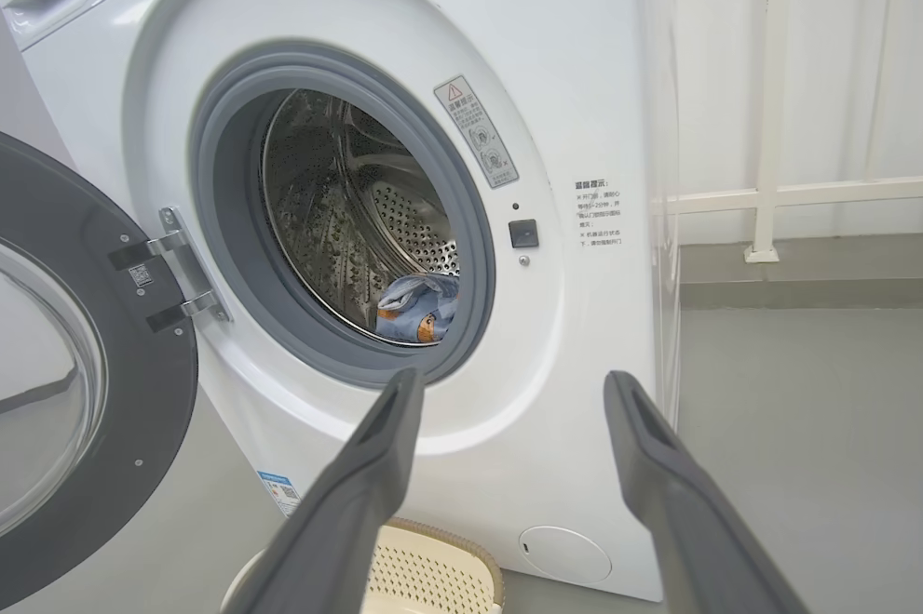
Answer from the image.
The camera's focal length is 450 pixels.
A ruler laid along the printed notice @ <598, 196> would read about 2 inches.
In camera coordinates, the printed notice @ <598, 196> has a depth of 12 inches.
